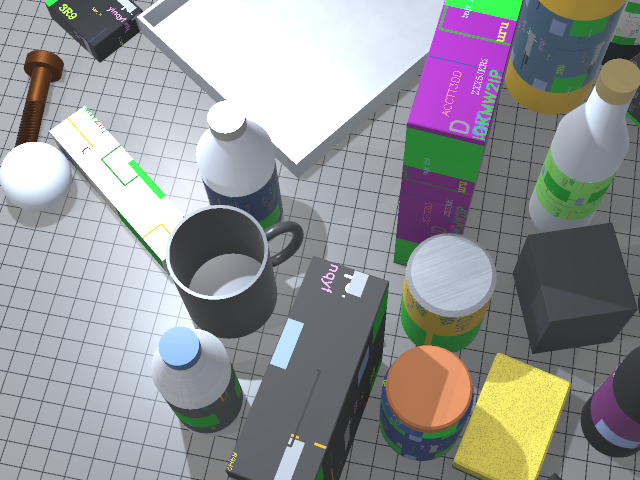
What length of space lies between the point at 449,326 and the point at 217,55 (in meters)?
0.400

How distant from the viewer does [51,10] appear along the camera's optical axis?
1.013 m

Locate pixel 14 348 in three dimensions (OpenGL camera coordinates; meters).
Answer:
(-0.282, -0.100, -0.889)

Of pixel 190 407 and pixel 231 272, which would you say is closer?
pixel 190 407

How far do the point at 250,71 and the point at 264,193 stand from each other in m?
0.214

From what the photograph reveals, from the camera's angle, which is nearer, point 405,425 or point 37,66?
point 405,425

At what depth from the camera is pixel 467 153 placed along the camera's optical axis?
687mm

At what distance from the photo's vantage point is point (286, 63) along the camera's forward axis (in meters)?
1.001

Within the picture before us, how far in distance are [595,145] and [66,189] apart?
0.485 metres

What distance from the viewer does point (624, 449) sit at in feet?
2.626

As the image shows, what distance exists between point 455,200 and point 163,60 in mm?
403

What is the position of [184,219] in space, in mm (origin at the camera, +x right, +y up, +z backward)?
(-115, 17, -820)

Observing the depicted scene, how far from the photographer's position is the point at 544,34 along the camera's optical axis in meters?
0.863

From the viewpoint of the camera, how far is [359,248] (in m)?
0.918

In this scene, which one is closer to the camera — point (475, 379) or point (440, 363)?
point (440, 363)

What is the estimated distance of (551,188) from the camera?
2.784 ft

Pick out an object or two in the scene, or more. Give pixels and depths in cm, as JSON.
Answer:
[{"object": "box", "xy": [97, 23], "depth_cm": 99.7}]

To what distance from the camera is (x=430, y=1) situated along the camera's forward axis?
1.026 m
